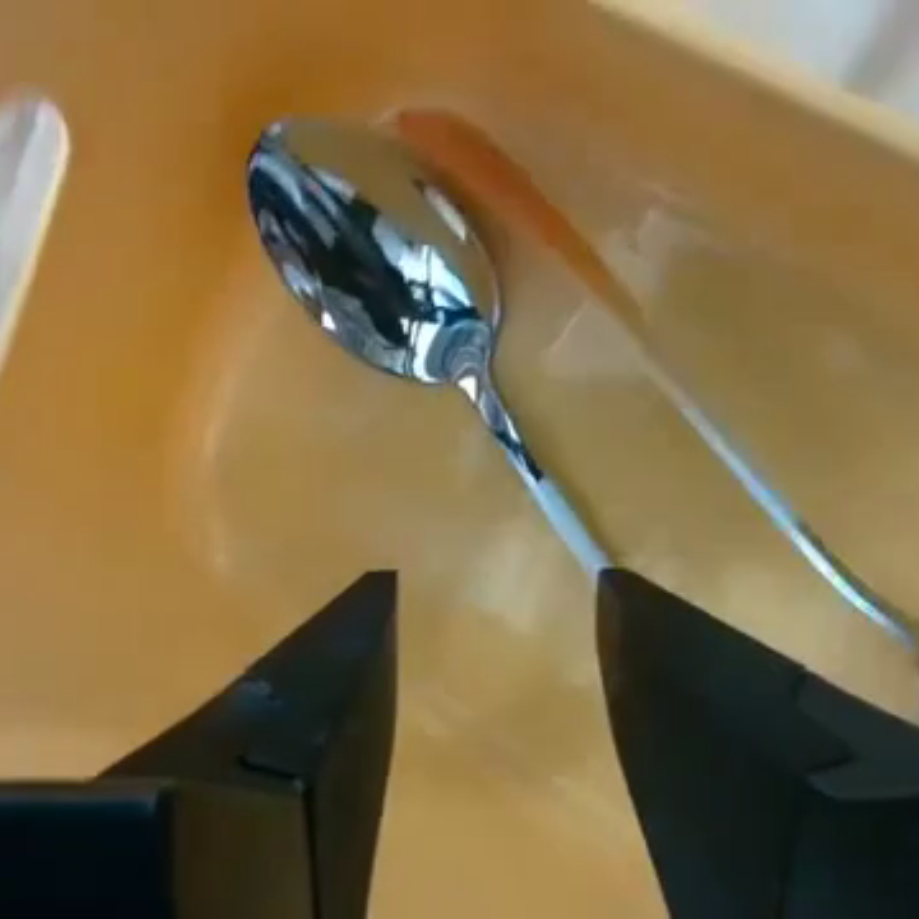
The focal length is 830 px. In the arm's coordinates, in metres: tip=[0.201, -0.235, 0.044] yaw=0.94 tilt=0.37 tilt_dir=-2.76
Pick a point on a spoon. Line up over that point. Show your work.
Spoon: pixel (381, 259)
Spot straight below the gripper: (569, 527)
Error right in the image: about -0.028 m
Error up in the image: about 0.049 m
Image right, in the arm's axes = (cos(yaw), sin(yaw)) = (cos(0.94), sin(0.94)) = (0.590, 0.808)
Image up, in the arm's axes = (-sin(yaw), cos(yaw)) = (-0.808, 0.590)
Move = error right * image right + error up * image up = -0.028 * (0.590, 0.808) + 0.049 * (-0.808, 0.590) = (-0.056, 0.006) m
Target = tip + move = (0.201, -0.235) + (-0.056, 0.006) = (0.145, -0.229) m
Distance to move = sqrt((-0.056)^2 + 0.006^2) = 0.056 m
Lined up to begin with (within 0.02 m)? 0.056 >= 0.02, so no
